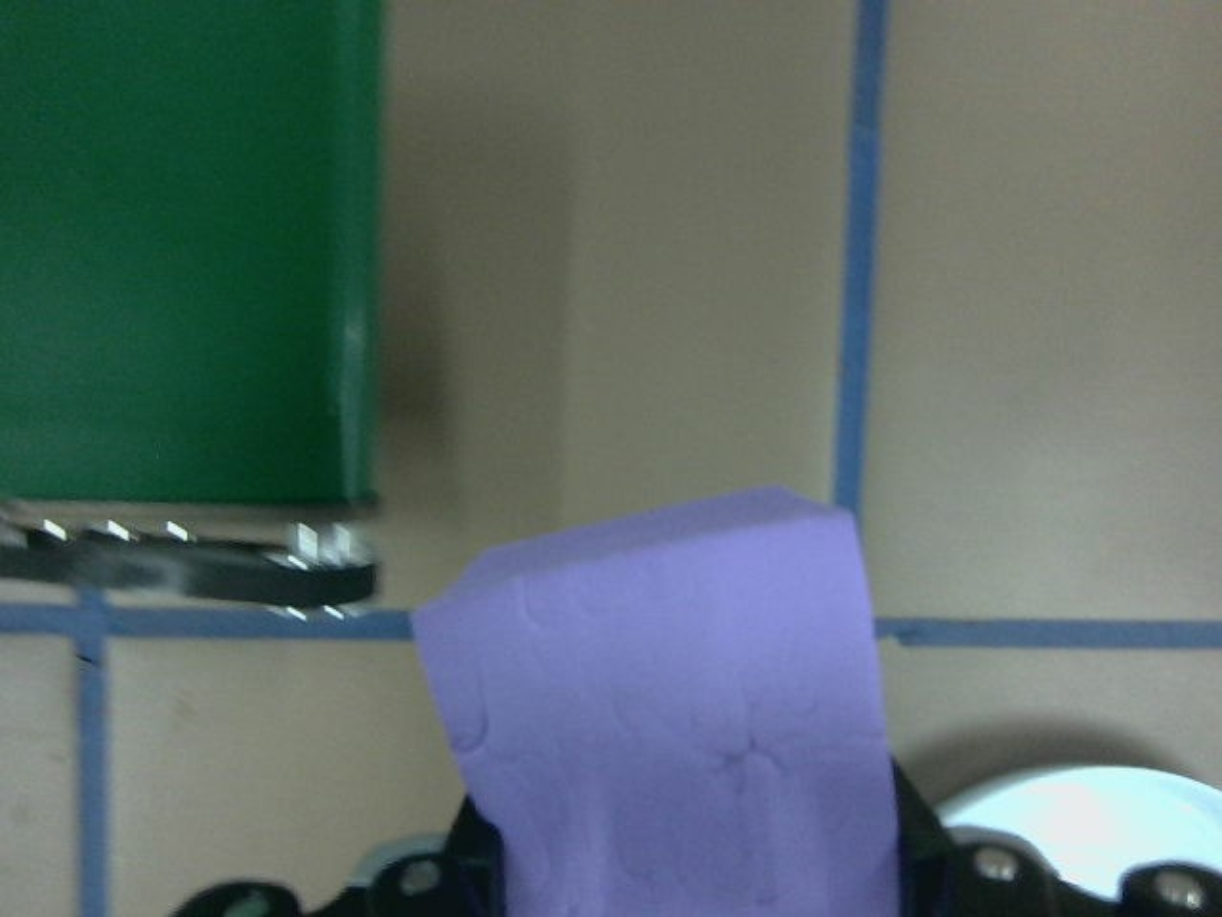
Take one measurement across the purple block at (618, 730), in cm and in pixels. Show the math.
Real size ≈ 5.9 cm
Opposite edges: (455, 752), (881, 695)
Size in the image = √((881 − 455)² + (752 − 695)²) = 430 px
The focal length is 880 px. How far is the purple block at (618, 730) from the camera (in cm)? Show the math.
Distance = focal length × real size / size in the image = 880 × 5.9 / 430 = 12.1 cm
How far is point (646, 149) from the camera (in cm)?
27.4
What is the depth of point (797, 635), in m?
0.12
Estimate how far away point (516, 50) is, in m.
0.27
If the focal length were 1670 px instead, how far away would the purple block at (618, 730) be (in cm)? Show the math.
Distance = focal length × real size / size in the image = 1670 × 5.9 / 430 = 22.9 cm
